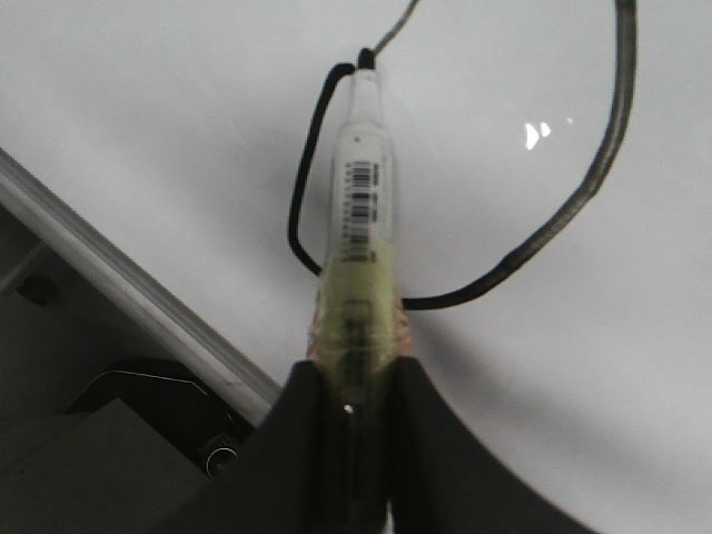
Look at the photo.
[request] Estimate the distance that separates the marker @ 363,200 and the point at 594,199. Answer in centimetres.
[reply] 5.6 centimetres
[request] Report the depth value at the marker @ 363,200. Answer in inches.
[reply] 4.8 inches
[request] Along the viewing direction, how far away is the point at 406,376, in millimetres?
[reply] 105 millimetres
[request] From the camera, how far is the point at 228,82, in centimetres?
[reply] 15.9 centimetres
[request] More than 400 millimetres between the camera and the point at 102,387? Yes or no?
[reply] Yes
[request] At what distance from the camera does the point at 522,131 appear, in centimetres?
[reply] 13.2 centimetres
